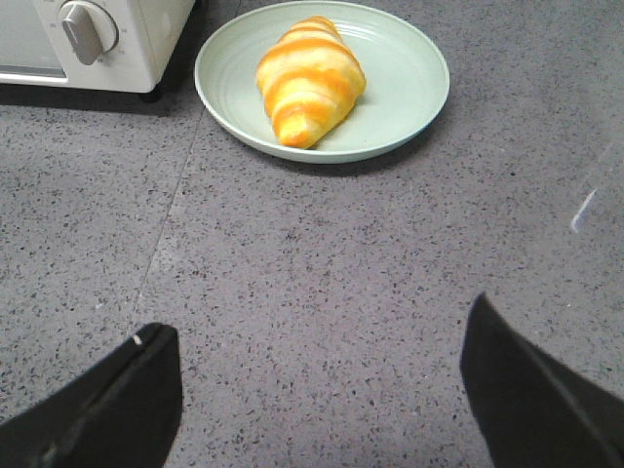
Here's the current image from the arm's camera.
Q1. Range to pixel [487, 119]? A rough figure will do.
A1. ~0.39 m

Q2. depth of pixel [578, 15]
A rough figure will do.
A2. ~0.49 m

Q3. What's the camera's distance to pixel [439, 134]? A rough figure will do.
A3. ~0.37 m

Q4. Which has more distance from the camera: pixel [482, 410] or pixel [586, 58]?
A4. Pixel [586, 58]

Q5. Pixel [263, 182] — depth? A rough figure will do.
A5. ~0.34 m

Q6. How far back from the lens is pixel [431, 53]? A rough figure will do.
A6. ~0.40 m

